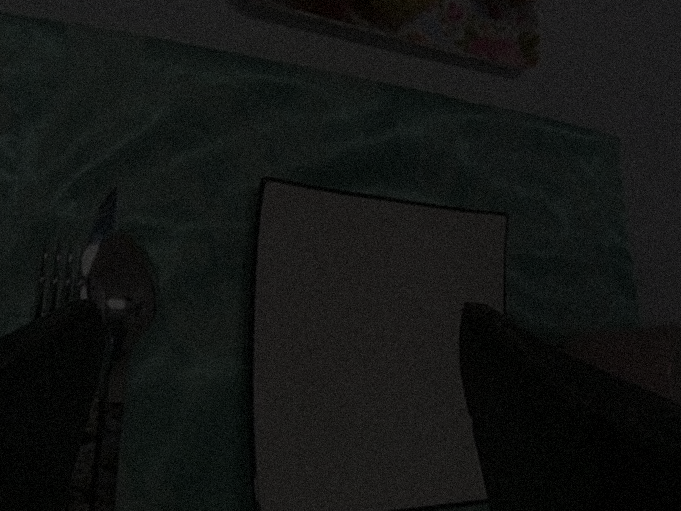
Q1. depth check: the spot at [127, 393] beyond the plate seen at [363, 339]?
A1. no

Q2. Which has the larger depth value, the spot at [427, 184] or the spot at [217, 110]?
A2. Probably the spot at [427, 184].

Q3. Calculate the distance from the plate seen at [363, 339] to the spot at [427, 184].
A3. About 13.7 centimetres apart.

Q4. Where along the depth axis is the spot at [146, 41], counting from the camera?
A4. Somewhere near 39.4 centimetres.

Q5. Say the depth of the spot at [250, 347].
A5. It's roughly 39.6 centimetres from the lens.

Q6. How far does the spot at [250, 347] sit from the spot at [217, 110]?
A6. Straight line: 15.4 centimetres.

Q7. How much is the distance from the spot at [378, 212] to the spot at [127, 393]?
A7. The distance is about 20.9 centimetres.

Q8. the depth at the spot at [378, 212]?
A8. Estimated at 46.1 centimetres.

